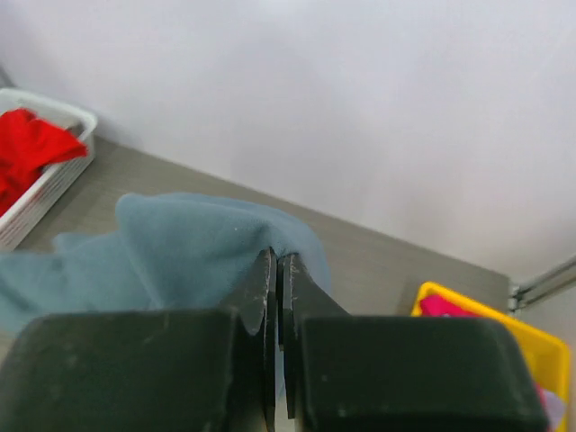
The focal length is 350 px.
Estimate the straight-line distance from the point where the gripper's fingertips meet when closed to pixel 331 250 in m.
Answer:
0.565

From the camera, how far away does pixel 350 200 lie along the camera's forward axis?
686 mm

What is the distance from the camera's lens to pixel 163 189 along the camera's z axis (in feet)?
2.512

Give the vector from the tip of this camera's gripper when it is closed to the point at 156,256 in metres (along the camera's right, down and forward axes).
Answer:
(-0.057, 0.001, 0.008)

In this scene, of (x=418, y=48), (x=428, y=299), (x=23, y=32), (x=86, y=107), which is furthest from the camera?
(x=86, y=107)

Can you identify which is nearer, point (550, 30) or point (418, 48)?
point (550, 30)

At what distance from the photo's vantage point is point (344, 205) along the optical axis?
70.6 cm

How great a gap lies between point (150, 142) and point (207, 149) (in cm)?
15.2

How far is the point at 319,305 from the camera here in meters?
0.085

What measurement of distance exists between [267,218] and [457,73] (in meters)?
0.391

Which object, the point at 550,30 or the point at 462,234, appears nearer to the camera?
the point at 550,30

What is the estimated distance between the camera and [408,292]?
667mm

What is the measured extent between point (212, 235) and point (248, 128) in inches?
19.98

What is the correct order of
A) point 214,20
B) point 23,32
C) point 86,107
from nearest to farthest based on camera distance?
point 214,20 < point 23,32 < point 86,107

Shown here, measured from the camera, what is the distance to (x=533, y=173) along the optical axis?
0.489 meters

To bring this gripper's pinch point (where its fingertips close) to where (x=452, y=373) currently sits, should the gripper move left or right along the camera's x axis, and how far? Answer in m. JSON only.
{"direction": "right", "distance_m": 0.017}

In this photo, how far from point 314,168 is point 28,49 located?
23.55 inches

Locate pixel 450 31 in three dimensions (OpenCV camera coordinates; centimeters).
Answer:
(17.9, -20.4, 38.8)

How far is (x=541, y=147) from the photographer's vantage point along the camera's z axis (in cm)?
45.5

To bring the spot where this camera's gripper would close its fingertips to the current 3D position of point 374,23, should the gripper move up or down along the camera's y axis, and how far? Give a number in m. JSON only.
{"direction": "up", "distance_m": 0.243}

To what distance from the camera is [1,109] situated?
2.509 feet

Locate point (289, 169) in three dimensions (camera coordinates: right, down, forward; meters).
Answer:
(0.000, -0.088, 0.678)

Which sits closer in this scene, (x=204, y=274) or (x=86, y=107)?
(x=204, y=274)

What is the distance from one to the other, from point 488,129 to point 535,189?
0.434 ft

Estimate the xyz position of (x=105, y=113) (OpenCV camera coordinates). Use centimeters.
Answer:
(-39.5, -21.9, 75.2)

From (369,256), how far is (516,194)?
27.7cm

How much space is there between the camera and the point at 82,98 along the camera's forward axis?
0.739 meters
